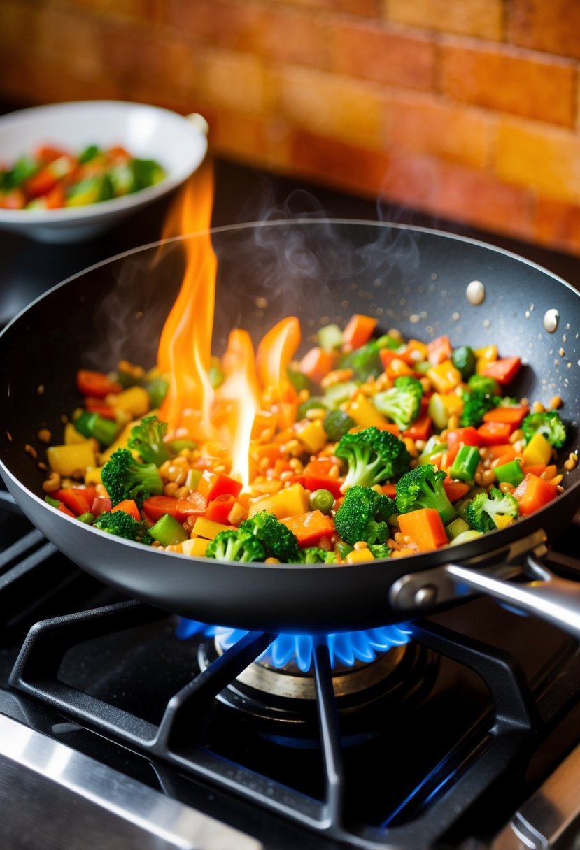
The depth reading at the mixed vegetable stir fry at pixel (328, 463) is 68.9 cm.
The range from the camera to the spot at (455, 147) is 92.5 cm.
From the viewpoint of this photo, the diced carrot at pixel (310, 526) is 63.8 cm away.
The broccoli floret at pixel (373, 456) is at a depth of 67.4 cm.
